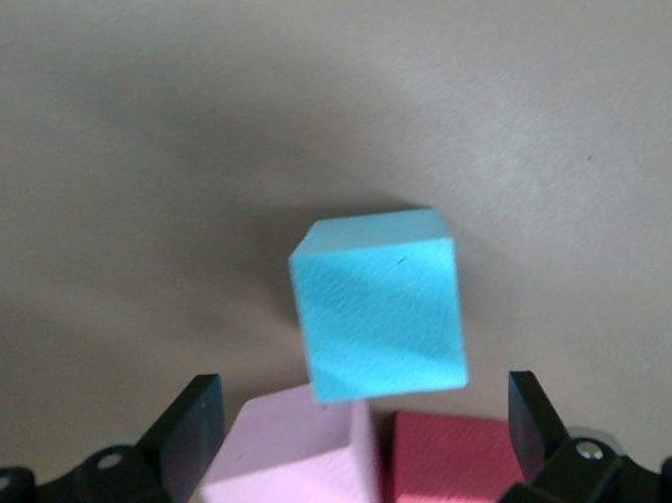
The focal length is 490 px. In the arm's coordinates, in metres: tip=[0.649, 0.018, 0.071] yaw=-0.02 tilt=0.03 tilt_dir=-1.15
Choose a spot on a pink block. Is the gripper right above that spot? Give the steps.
Pink block: at (297, 453)
Going straight down, the gripper lands at: (368, 358)
Offset right in the picture ≈ -0.028 m
Offset up in the picture ≈ -0.040 m
Picture right, in the arm's axes = (cos(yaw), sin(yaw)) = (cos(-0.02), sin(-0.02)) = (1.000, -0.020)
Picture up, in the arm's axes = (-sin(yaw), cos(yaw)) = (0.020, 1.000)
Move = offset right * picture right + offset up * picture up = -0.028 * (1.000, -0.020) + (-0.040) * (0.020, 1.000) = (-0.029, -0.039) m
New position = tip + move = (0.649, 0.018) + (-0.029, -0.039) = (0.620, -0.021) m
Distance to move = sqrt((-0.029)^2 + (-0.039)^2) = 0.049 m
Lined up (within 0.02 m)? 0.049 >= 0.02, so no
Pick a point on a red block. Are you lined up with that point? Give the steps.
Red block: at (452, 458)
Going straight down, the gripper lands at: (368, 358)
Offset right in the picture ≈ 0.036 m
Offset up in the picture ≈ -0.064 m
Picture right, in the arm's axes = (cos(yaw), sin(yaw)) = (cos(-0.02), sin(-0.02)) = (1.000, -0.020)
Picture up, in the arm's axes = (-sin(yaw), cos(yaw)) = (0.020, 1.000)
Move = offset right * picture right + offset up * picture up = 0.036 * (1.000, -0.020) + (-0.064) * (0.020, 1.000) = (0.035, -0.065) m
New position = tip + move = (0.649, 0.018) + (0.035, -0.065) = (0.684, -0.047) m
Distance to move = sqrt(0.035^2 + (-0.065)^2) = 0.074 m
Lined up (within 0.02 m)? 0.074 >= 0.02, so no
